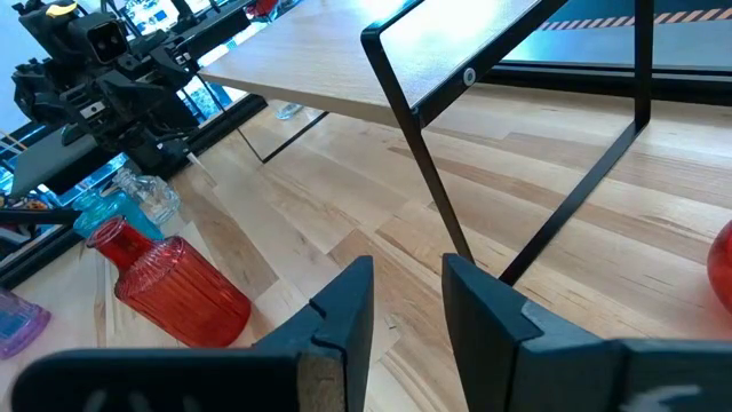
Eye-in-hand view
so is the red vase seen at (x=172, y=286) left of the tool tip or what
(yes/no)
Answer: Yes
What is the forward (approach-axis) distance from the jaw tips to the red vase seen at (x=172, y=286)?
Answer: 14 centimeters
